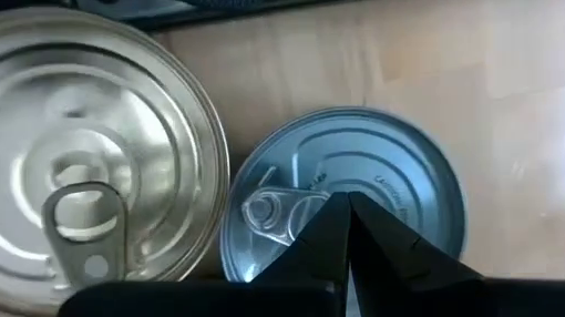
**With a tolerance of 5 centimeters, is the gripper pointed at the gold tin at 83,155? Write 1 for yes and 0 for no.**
0

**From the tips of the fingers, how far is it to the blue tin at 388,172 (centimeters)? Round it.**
approximately 4 centimeters

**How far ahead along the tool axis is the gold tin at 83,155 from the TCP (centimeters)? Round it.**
approximately 2 centimeters

